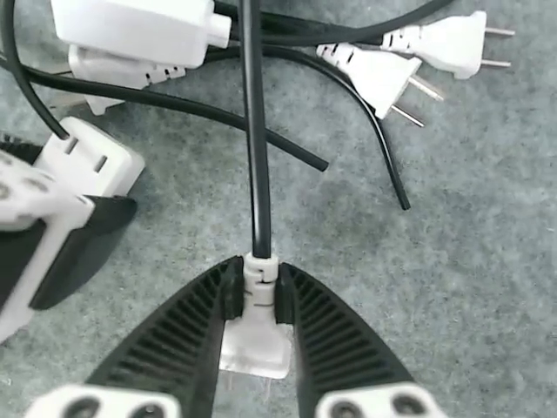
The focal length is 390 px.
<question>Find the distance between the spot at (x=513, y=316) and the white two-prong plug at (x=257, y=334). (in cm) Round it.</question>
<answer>They're about 13 centimeters apart.</answer>
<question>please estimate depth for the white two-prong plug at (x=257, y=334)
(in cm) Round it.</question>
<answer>The camera is 13 centimeters from the white two-prong plug at (x=257, y=334).</answer>
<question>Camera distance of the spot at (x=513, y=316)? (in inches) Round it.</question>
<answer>About 7 inches from the camera.</answer>
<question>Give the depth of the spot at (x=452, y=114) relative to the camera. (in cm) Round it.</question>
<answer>About 17 centimeters from the camera.</answer>
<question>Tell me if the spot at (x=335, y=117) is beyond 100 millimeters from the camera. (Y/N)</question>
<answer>Y</answer>
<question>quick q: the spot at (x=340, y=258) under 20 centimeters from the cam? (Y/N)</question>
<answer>Y</answer>
